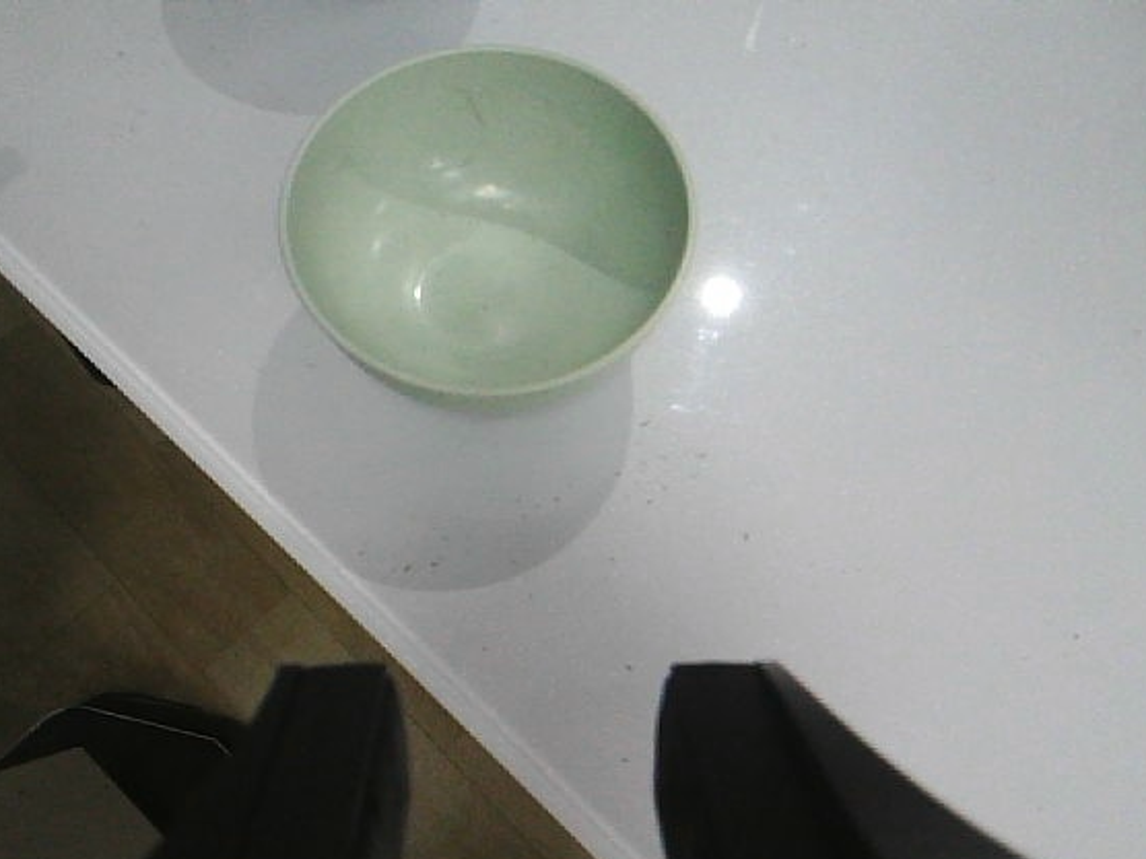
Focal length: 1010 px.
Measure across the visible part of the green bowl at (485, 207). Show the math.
Physical size ≈ 13.0 cm
Opposite edges: (281, 222), (689, 222)
Apparent size = 689 - 281 = 408 px
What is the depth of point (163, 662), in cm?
111.3
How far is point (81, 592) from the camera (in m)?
1.14
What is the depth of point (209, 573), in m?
1.15
